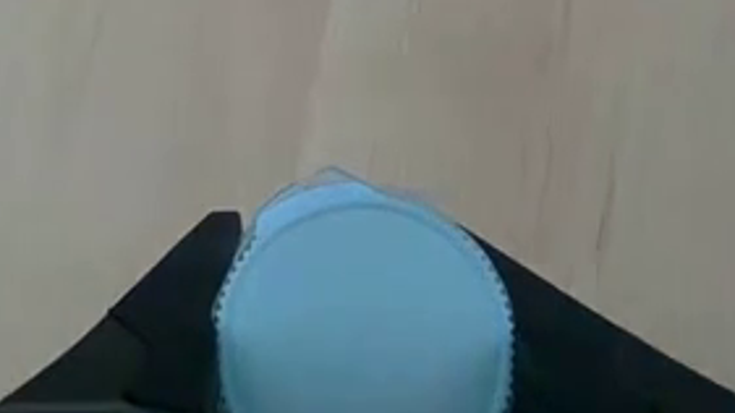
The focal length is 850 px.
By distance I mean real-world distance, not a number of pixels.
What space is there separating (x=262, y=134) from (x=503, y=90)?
48 mm

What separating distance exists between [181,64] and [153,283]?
0.10 metres

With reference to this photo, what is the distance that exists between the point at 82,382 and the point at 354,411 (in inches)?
0.85

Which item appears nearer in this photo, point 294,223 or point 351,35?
point 294,223

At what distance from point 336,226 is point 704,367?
110 mm

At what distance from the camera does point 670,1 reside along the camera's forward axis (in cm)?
17.1

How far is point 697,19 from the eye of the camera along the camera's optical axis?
0.559 feet

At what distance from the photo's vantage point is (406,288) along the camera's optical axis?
72 mm

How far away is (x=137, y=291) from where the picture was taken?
0.263ft

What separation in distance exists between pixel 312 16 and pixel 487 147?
44mm

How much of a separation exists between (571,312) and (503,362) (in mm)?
10

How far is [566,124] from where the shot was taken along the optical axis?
0.17 metres

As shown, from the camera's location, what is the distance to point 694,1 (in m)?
0.17

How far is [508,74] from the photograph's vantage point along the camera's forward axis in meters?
0.17

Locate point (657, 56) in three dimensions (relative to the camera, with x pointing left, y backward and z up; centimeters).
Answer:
(-5.6, -16.9, 3.0)

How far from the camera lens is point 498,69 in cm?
16.9

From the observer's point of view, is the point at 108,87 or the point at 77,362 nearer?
the point at 77,362

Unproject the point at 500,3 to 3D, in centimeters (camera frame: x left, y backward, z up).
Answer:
(-2.7, -17.1, 4.1)

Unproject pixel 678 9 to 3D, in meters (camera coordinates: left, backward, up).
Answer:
(-0.061, -0.171, 0.039)

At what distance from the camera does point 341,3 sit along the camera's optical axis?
17.2 cm
